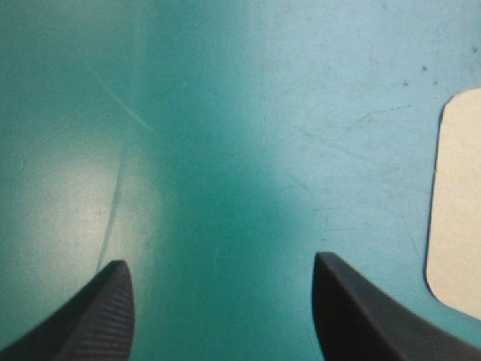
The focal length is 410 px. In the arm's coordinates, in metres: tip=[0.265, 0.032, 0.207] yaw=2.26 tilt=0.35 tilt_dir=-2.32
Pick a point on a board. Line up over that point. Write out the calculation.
Board: pixel (461, 208)
Going straight down, the gripper lands at: (230, 225)
Offset right in the image ≈ 0.136 m
Offset up in the image ≈ 0.009 m
Image right, in the arm's axes = (cos(yaw), sin(yaw)) = (cos(2.26), sin(2.26)) = (-0.636, 0.772)
Image up, in the arm's axes = (-sin(yaw), cos(yaw)) = (-0.772, -0.636)
Move = offset right × image right + offset up × image up = 0.136 × (-0.636, 0.772) + 0.009 × (-0.772, -0.636) = (-0.093, 0.099) m
New position = tip + move = (0.265, 0.032) + (-0.093, 0.099) = (0.172, 0.131) m
Length of the move = √((-0.093)² + 0.099²) = 0.136 m
Already lined up (within 0.02 m)? 0.136 ≥ 0.02, so no
